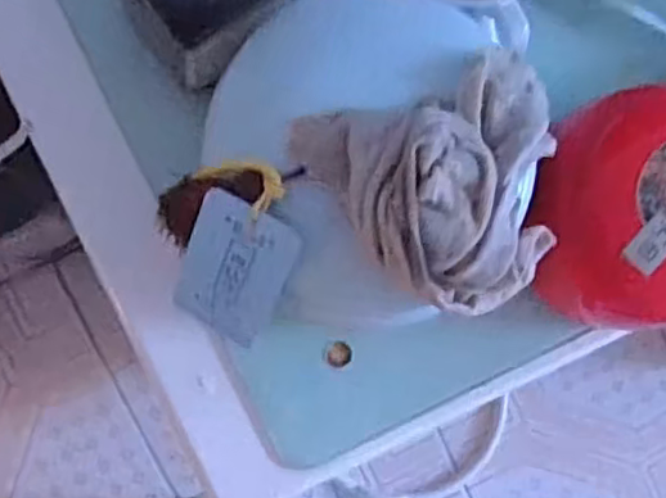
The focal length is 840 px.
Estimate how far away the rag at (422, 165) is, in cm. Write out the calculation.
Edges: (288, 150), (555, 150)
Real size ~ 12.5 cm
Size in the image = 555 - 288 = 267 px
Distance from the camera = focal length * real size / size in the image = 840 * 12.5 / 267 = 39.3 cm
